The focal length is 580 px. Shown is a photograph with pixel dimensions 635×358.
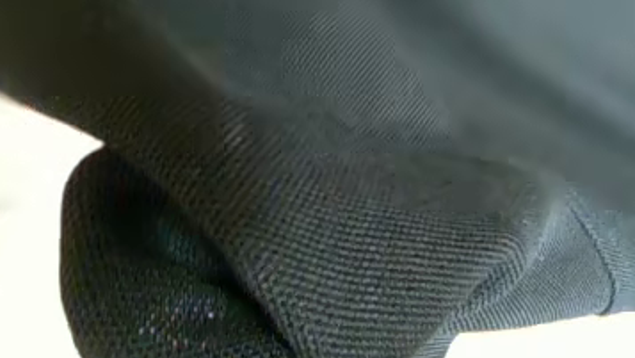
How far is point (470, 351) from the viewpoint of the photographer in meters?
0.214

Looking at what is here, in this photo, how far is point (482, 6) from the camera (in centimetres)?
16.9

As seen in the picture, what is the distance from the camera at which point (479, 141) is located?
17.4cm

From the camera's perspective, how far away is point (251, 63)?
0.150m

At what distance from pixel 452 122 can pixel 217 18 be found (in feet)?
0.244

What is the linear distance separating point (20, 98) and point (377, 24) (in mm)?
93

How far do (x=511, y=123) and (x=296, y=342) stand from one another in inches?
4.98

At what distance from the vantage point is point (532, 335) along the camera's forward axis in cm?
22.0

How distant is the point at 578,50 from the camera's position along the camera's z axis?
0.181m

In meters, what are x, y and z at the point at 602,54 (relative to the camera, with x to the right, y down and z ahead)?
(0.094, -0.041, 0.184)

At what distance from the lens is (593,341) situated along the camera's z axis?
229 mm

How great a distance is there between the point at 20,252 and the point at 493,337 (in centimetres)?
15.9

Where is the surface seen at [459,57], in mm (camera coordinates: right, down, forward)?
(43, -36, 170)

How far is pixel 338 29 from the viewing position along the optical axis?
0.157 meters

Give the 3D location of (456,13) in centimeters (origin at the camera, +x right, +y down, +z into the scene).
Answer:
(4.1, -4.9, 16.7)

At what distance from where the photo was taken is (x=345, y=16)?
0.517 feet
